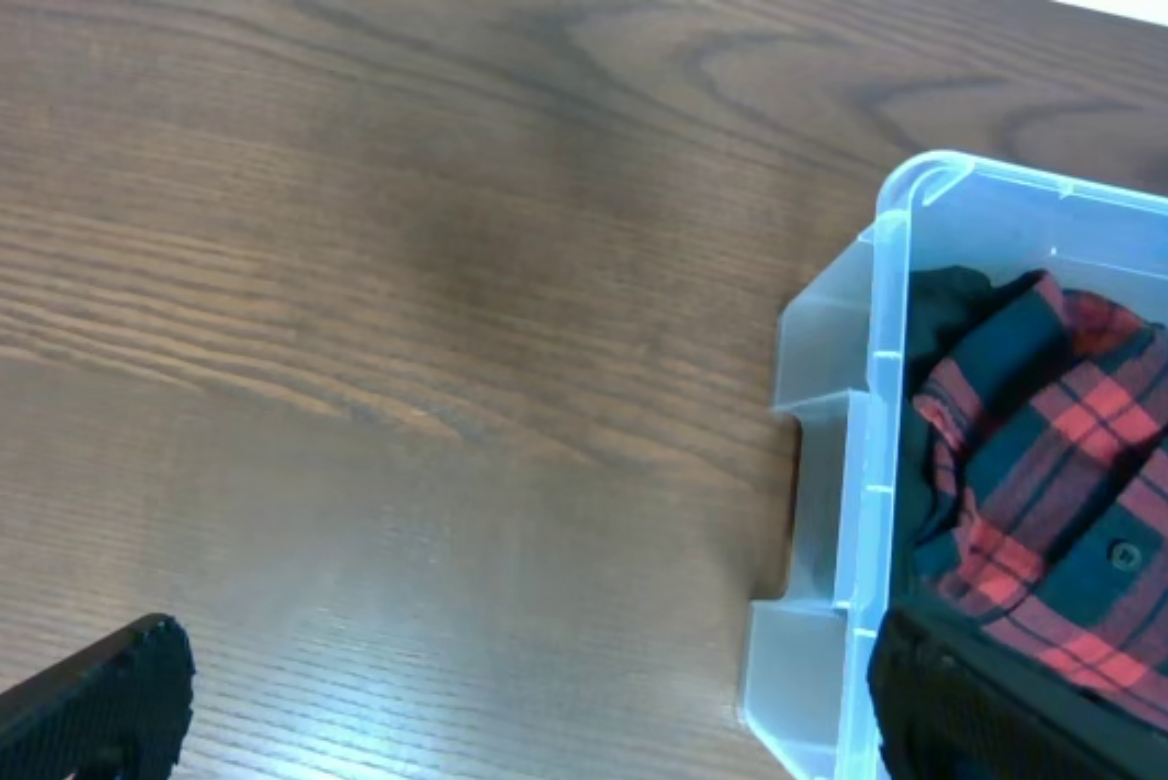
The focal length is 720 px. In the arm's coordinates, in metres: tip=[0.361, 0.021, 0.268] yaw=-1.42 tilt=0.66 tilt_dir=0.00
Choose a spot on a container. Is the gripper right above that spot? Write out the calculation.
Container: at (1000, 218)
Going straight down, the gripper lands at: (451, 568)
Gap right in the image ≈ 0.228 m
Gap up in the image ≈ 0.150 m
Image right, in the arm's axes = (cos(yaw), sin(yaw)) = (cos(-1.42), sin(-1.42)) = (0.150, -0.989)
Image up, in the arm's axes = (-sin(yaw), cos(yaw)) = (0.989, 0.150)
Move = gap right × image right + gap up × image up = 0.228 × (0.150, -0.989) + 0.150 × (0.989, 0.150) = (0.183, -0.203) m
Goal = tip + move = (0.361, 0.021) + (0.183, -0.203) = (0.544, -0.182) m
Distance to move = √(0.183² + (-0.203)²) = 0.273 m
Lined up (within 0.02 m)? 0.273 ≥ 0.02, so no
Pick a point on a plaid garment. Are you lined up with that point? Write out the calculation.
Plaid garment: at (1063, 548)
Going straight down, the gripper lands at: (451, 568)
Gap right in the image ≈ 0.248 m
Gap up in the image ≈ 0.012 m
Image right, in the arm's axes = (cos(yaw), sin(yaw)) = (cos(-1.42), sin(-1.42)) = (0.150, -0.989)
Image up, in the arm's axes = (-sin(yaw), cos(yaw)) = (0.989, 0.150)
Move = gap right × image right + gap up × image up = 0.248 × (0.150, -0.989) + 0.012 × (0.989, 0.150) = (0.049, -0.243) m
Goal = tip + move = (0.361, 0.021) + (0.049, -0.243) = (0.410, -0.222) m
Distance to move = √(0.049² + (-0.243)²) = 0.248 m
Lined up (within 0.02 m)? 0.248 ≥ 0.02, so no
